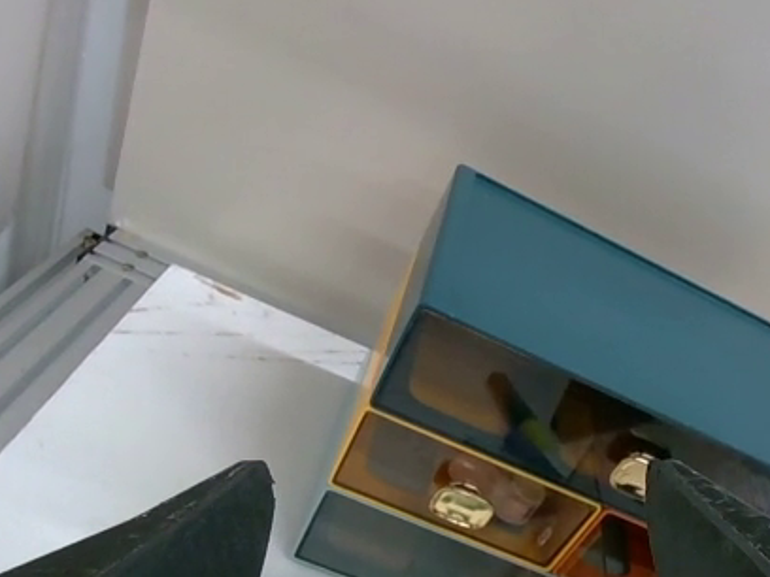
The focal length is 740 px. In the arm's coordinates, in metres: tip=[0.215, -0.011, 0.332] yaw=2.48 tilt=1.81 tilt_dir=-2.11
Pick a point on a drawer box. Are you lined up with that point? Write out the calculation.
Drawer box: pixel (357, 540)
Spot straight below the gripper: below the image
Gap right in the image ≈ 0.048 m
Gap up in the image ≈ 0.239 m
Image right, in the arm's axes = (cos(yaw), sin(yaw)) = (cos(2.48), sin(2.48)) = (-0.789, 0.614)
Image up, in the arm's axes = (-sin(yaw), cos(yaw)) = (-0.614, -0.789)
Move = gap right × image right + gap up × image up = 0.048 × (-0.789, 0.614) + 0.239 × (-0.614, -0.789) = (-0.185, -0.159) m
Goal = tip + move = (0.215, -0.011) + (-0.185, -0.159) = (0.030, -0.170) m
Distance to move = √((-0.185)² + (-0.159)²) = 0.244 m
Lined up (within 0.02 m)? 0.244 ≥ 0.02, so no
